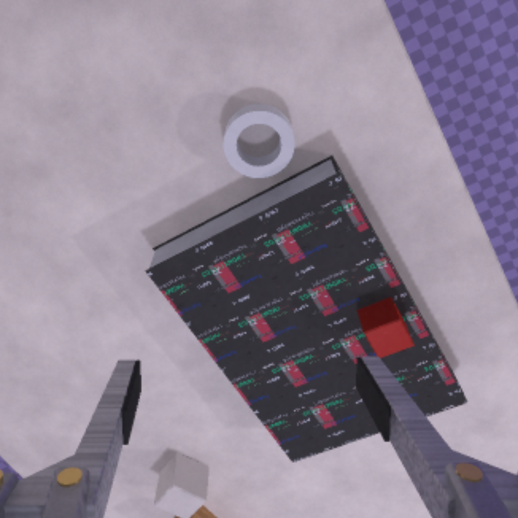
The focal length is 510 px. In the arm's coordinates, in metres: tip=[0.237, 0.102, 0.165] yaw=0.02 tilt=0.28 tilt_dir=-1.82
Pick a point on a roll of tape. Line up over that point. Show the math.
Roll of tape: at (266, 161)
Going straight down, the gripper lands at: (250, 121)
Offset right in the image: about 0.012 m
Offset up in the image: about -0.026 m
Image right, in the arm's axes = (cos(yaw), sin(yaw)) = (cos(0.02), sin(0.02)) = (1.000, 0.020)
Image up, in the arm's axes = (-sin(yaw), cos(yaw)) = (-0.020, 1.000)
Move = offset right * image right + offset up * image up = 0.012 * (1.000, 0.020) + (-0.026) * (-0.020, 1.000) = (0.013, -0.026) m
Goal = tip + move = (0.237, 0.102) + (0.013, -0.026) = (0.250, 0.076) m
Distance to move = sqrt(0.013^2 + (-0.026)^2) = 0.029 m
Lined up before the move (within 0.02 m)? 0.029 >= 0.02, so no
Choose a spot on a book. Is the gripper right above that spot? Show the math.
Book: at (299, 309)
Going straight down, the gripper lands at: (250, 121)
Offset right in the image: about 0.041 m
Offset up in the image: about -0.141 m
Image right, in the arm's axes = (cos(yaw), sin(yaw)) = (cos(0.02), sin(0.02)) = (1.000, 0.020)
Image up, in the arm's axes = (-sin(yaw), cos(yaw)) = (-0.020, 1.000)
Move = offset right * image right + offset up * image up = 0.041 * (1.000, 0.020) + (-0.141) * (-0.020, 1.000) = (0.044, -0.140) m
Goal = tip + move = (0.237, 0.102) + (0.044, -0.140) = (0.281, -0.038) m
Distance to move = sqrt(0.044^2 + (-0.140)^2) = 0.147 m
Lined up (within 0.02 m)? 0.147 >= 0.02, so no
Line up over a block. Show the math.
Block: at (385, 328)
Going straight down, the gripper lands at: (250, 121)
Offset right in the image: about 0.098 m
Offset up in the image: about -0.134 m
Image right, in the arm's axes = (cos(yaw), sin(yaw)) = (cos(0.02), sin(0.02)) = (1.000, 0.020)
Image up, in the arm's axes = (-sin(yaw), cos(yaw)) = (-0.020, 1.000)
Move = offset right * image right + offset up * image up = 0.098 * (1.000, 0.020) + (-0.134) * (-0.020, 1.000) = (0.101, -0.132) m
Goal = tip + move = (0.237, 0.102) + (0.101, -0.132) = (0.338, -0.030) m
Distance to move = sqrt(0.101^2 + (-0.132)^2) = 0.166 m
Lined up before the move (within 0.02 m)? 0.166 >= 0.02, so no
